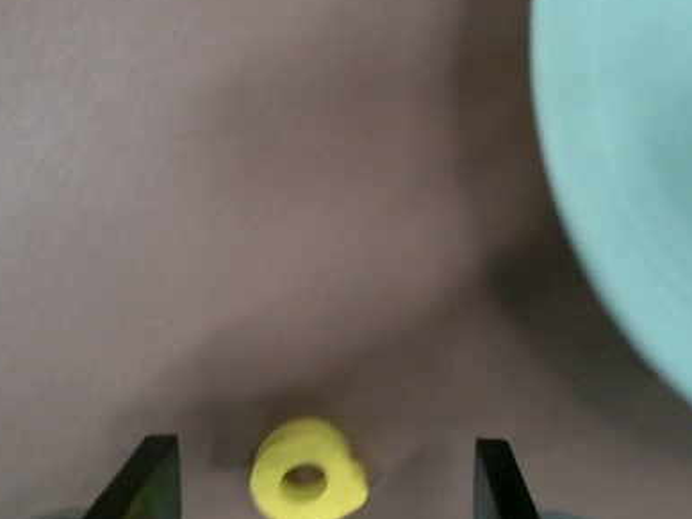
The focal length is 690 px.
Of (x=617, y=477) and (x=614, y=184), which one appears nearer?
(x=614, y=184)

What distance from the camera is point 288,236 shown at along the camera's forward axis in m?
0.161

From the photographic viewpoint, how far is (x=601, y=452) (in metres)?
0.176

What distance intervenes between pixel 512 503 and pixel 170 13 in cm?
12.2

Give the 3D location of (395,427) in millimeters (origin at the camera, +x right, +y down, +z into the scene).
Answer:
(12, 41, 174)

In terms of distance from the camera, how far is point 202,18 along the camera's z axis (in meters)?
0.149

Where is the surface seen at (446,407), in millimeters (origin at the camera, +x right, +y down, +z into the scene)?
(25, 37, 173)

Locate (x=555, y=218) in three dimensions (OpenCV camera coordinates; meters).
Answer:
(0.050, -0.010, 0.161)

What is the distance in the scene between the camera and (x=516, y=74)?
0.153 metres

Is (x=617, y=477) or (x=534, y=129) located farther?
(x=617, y=477)

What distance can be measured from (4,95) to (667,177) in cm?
14.9

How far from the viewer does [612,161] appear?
148mm

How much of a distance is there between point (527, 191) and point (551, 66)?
37 millimetres

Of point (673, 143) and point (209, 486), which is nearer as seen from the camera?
point (673, 143)

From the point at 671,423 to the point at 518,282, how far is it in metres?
0.057

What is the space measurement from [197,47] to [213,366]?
0.244 ft

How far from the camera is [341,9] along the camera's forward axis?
0.149 metres

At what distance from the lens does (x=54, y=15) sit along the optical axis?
0.488 ft

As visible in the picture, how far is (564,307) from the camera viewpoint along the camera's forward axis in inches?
6.57

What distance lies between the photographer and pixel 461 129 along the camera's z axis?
6.13 inches

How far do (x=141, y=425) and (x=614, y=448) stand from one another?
11.9cm
